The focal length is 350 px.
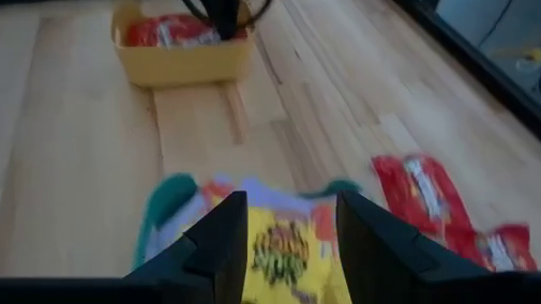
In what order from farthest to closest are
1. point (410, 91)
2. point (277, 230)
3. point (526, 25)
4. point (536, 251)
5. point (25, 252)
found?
point (526, 25) > point (410, 91) > point (536, 251) > point (25, 252) > point (277, 230)

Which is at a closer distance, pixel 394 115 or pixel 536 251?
pixel 536 251

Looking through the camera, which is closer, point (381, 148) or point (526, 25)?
point (381, 148)

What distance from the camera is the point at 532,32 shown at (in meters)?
2.160

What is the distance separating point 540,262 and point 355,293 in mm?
288

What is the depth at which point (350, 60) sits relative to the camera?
0.446m

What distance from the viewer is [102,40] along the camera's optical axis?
0.433m

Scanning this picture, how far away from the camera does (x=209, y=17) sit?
36.3 cm

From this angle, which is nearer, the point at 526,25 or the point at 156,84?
the point at 156,84

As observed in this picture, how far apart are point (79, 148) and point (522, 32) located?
8.505ft

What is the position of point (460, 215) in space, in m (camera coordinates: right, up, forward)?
(0.161, -0.054, 0.308)

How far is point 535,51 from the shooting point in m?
2.017

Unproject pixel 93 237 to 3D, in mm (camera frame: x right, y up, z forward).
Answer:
(-141, -68, 269)

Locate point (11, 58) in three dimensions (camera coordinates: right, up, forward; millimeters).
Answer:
(-312, 113, 395)

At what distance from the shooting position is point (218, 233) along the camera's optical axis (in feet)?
0.246

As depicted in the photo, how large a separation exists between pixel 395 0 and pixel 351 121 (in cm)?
28.9

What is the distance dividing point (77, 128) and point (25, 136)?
49 mm

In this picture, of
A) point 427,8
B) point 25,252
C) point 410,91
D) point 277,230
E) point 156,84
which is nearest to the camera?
point 277,230

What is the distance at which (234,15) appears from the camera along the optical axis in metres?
0.366

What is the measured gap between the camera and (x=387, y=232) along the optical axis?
0.250 feet

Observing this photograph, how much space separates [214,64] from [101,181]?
16.7 cm

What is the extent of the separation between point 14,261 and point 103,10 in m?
0.367

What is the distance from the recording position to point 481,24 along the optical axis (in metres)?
2.184
